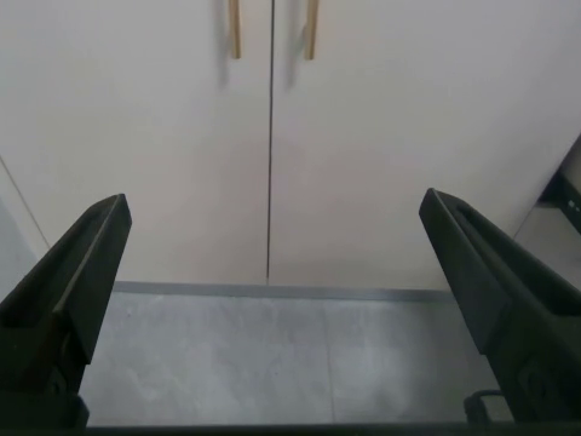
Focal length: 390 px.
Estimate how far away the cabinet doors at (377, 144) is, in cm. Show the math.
True span ≈ 37.4 cm
Opposite edges: (272, 144), (570, 144)
Apparent span = 570 − 272 = 298 px
Distance from the camera = focal length × true span ÷ apparent span = 390 × 37.4 ÷ 298 = 48.9 cm
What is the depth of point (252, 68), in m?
0.44
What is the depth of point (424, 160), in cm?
51.5
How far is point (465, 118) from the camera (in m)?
0.47
